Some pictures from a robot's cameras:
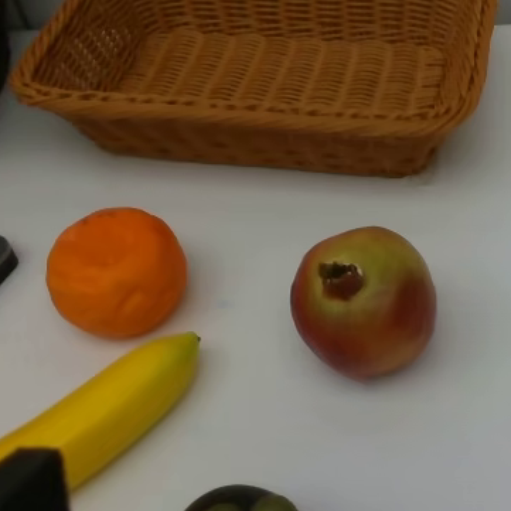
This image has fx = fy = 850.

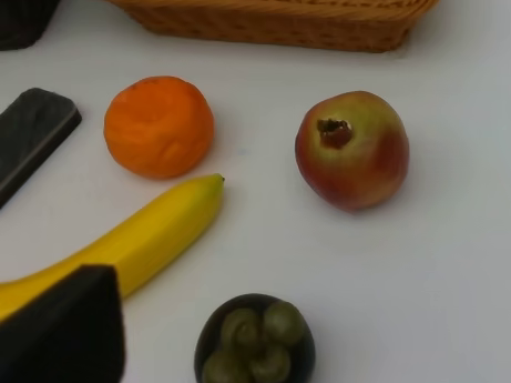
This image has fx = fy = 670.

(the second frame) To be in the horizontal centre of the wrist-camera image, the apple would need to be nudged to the left.
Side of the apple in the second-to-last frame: right.
